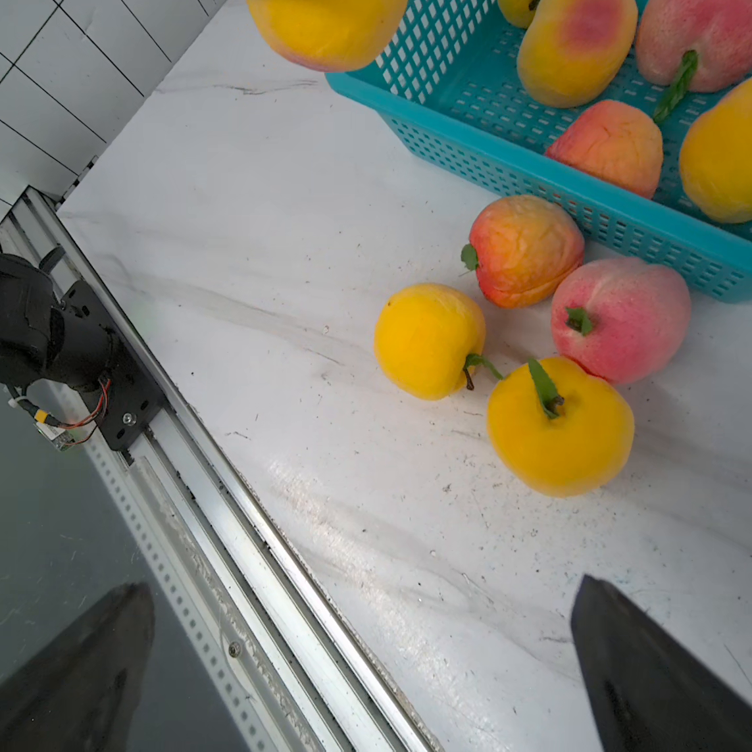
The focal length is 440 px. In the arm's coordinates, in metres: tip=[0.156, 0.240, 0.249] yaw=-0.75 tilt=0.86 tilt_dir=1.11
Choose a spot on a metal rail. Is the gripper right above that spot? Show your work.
Metal rail: pixel (222, 544)
Spot straight below the gripper: (469, 555)
Error right in the image ≈ -0.202 m
Error up in the image ≈ 0.004 m
Image right, in the arm's axes = (cos(yaw), sin(yaw)) = (cos(-0.75), sin(-0.75)) = (0.732, -0.682)
Image up, in the arm's axes = (-sin(yaw), cos(yaw)) = (0.682, 0.732)
Move = error right × image right + error up × image up = -0.202 × (0.732, -0.682) + 0.004 × (0.682, 0.732) = (-0.145, 0.141) m
New position = tip + move = (0.156, 0.240) + (-0.145, 0.141) = (0.011, 0.381) m
Distance to move = √((-0.145)² + 0.141²) = 0.202 m
Lined up (within 0.02 m)? 0.202 ≥ 0.02, so no
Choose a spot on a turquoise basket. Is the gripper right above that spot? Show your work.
Turquoise basket: pixel (564, 188)
Spot straight below the gripper: (469, 555)
Error right in the image ≈ 0.076 m
Error up in the image ≈ 0.178 m
Image right, in the arm's axes = (cos(yaw), sin(yaw)) = (cos(-0.75), sin(-0.75)) = (0.732, -0.682)
Image up, in the arm's axes = (-sin(yaw), cos(yaw)) = (0.682, 0.732)
Move = error right × image right + error up × image up = 0.076 × (0.732, -0.682) + 0.178 × (0.682, 0.732) = (0.177, 0.078) m
New position = tip + move = (0.156, 0.240) + (0.177, 0.078) = (0.333, 0.318) m
Distance to move = √(0.177² + 0.078²) = 0.193 m
Lined up (within 0.02 m)? 0.193 ≥ 0.02, so no
